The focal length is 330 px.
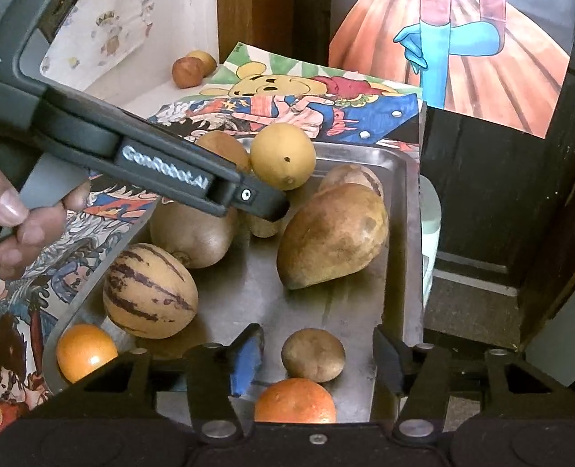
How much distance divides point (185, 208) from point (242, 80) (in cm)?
45.6

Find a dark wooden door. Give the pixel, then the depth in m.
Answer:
(494,165), 0.768 m

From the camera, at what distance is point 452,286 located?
39.09 inches

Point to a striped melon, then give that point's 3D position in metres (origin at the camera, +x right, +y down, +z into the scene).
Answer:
(149, 291), at (-0.066, 0.027, 0.148)

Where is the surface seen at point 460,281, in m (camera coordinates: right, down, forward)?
(0.569, 0.155, 1.002)

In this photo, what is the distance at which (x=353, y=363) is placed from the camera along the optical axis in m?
0.159

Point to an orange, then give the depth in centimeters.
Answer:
[295,400], 12.1 centimeters

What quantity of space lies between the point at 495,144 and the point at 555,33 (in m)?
0.357

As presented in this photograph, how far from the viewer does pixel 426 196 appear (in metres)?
0.730

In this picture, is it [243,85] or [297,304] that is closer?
[297,304]

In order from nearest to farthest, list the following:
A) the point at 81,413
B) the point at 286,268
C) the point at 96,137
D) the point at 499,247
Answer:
the point at 81,413 < the point at 96,137 < the point at 286,268 < the point at 499,247

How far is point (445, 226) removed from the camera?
3.119 ft

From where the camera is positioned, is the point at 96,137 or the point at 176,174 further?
the point at 176,174

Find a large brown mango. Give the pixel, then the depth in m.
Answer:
(333, 235), 0.174 m

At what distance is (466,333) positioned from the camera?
856 mm

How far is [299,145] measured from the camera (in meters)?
0.255

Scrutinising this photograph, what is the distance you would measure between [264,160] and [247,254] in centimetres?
7.6

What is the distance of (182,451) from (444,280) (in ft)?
3.633

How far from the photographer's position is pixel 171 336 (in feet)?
0.577

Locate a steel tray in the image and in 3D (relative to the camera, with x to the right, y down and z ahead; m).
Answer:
(398, 228), at (0.078, -0.004, 0.231)

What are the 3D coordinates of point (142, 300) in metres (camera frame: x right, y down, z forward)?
(-0.069, 0.030, 0.146)

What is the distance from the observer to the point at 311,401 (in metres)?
0.121
